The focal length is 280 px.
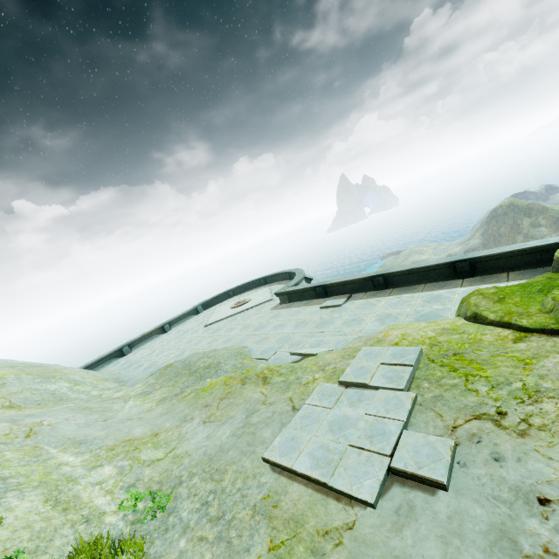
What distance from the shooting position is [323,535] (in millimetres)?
3953

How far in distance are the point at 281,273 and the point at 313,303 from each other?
10895 mm

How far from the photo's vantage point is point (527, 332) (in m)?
6.32

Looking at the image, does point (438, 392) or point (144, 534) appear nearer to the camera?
point (144, 534)

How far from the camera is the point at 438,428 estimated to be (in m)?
4.88

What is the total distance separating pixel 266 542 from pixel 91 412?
8.46 metres

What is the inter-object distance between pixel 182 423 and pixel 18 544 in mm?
3839

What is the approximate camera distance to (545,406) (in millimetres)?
4508

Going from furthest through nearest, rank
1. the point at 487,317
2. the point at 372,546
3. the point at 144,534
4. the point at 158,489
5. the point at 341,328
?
the point at 341,328
the point at 487,317
the point at 158,489
the point at 144,534
the point at 372,546

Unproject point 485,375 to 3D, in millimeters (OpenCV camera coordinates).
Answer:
(4120, 1915, 5598)

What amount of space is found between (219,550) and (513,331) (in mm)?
7362

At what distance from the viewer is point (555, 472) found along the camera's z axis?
11.9 feet

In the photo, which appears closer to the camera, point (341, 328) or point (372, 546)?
point (372, 546)

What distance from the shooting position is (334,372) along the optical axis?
25.4ft

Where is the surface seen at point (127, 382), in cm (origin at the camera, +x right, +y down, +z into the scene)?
(-858, 581, 1582)

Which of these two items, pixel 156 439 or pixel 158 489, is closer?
pixel 158 489

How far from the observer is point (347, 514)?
4.11m

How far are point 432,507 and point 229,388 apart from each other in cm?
661

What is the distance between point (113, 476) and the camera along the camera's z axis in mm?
6348

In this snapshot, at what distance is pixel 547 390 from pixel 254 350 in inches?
389

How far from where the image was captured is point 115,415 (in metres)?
9.68

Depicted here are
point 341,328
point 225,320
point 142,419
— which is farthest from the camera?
point 225,320

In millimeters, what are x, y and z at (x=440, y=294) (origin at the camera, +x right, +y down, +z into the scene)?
(6486, 615, 11250)
